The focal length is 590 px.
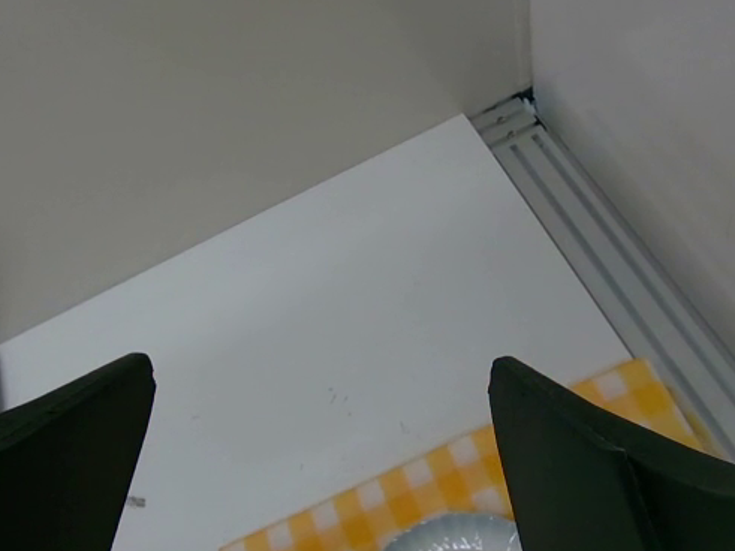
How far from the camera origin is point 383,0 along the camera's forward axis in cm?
61.2

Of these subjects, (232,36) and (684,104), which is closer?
(684,104)

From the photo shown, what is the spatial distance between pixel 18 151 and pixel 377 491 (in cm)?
50.2

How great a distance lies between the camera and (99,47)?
0.539m

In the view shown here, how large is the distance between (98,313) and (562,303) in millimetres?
604

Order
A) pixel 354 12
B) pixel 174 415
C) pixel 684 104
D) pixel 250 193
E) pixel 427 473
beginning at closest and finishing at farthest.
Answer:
pixel 684 104 → pixel 427 473 → pixel 354 12 → pixel 174 415 → pixel 250 193

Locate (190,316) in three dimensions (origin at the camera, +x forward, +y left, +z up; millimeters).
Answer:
(751, 229, -54)

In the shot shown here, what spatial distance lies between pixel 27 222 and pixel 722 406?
758 mm

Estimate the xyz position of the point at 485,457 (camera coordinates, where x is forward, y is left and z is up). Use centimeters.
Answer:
(55.1, -11.1, -17.1)

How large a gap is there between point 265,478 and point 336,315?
0.653ft

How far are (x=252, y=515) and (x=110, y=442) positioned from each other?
0.529m

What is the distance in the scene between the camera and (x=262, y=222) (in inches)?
31.26

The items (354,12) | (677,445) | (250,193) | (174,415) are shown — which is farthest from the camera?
(250,193)

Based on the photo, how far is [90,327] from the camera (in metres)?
0.791

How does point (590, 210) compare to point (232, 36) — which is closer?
point (232, 36)

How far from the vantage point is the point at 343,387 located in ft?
2.114

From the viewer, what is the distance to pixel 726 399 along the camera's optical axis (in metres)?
0.553

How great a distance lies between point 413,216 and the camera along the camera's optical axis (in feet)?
2.399

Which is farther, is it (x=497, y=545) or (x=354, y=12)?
(x=354, y=12)

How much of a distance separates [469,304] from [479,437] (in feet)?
0.501

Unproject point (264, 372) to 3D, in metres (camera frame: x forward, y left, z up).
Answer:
(0.682, 0.121, -0.113)

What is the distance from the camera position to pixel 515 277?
0.653m

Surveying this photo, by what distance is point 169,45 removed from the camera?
56.3 centimetres
